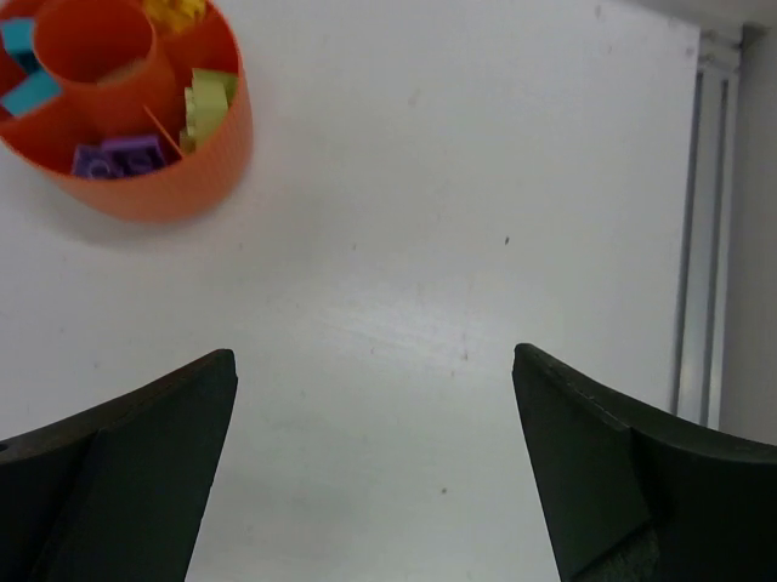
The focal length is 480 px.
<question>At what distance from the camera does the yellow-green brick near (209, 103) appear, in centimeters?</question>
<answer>29</answer>
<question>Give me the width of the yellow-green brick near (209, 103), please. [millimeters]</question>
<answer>23</answer>
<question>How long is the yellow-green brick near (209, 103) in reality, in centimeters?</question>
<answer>5</answer>
